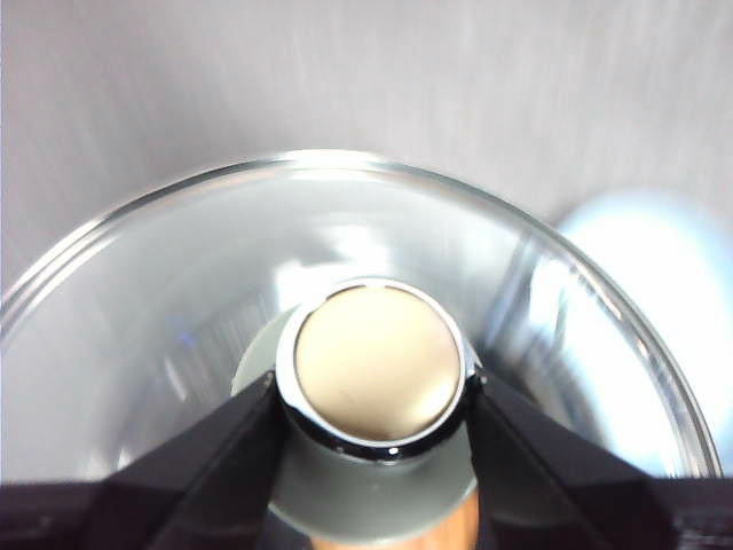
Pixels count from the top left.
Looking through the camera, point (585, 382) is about 185 mm away.
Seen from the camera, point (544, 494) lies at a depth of 82 mm.
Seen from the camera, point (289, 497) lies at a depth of 114 mm.
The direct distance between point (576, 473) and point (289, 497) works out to 63 mm.
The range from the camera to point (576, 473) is 79 mm.
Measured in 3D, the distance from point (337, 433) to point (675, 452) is 130 mm.
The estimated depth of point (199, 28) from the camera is 439 mm.
